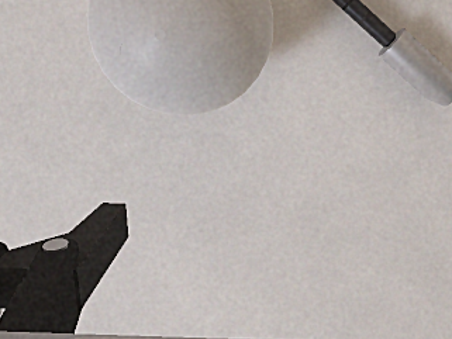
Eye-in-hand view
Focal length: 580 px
Question: What distance separates the ball at (180, 23) from the camera, in inches? No need to be exact. Don't use digits.
Answer: six inches

Question: How far do you have to raise or lower the gripper, in its own frame, to point straight at the point at (220, 69), in inches? No need to be exact. Don't use digits.
Answer: one inch up

Question: How far must I push the gripper forward so the fingertips line up with the plug at (400, 49), in inches? No need to be exact. Don't use digits.
Answer: three inches

Question: Looking at this frame, should the TCP go left to align with the ball at (180, 23)? Answer yes or no.
Answer: yes

Question: The plug at (400, 49) is the target. How far do I shift sideways and vertically to align, in inches? No need to be exact. Don't use digits.
Answer: one inch to the right; one inch up

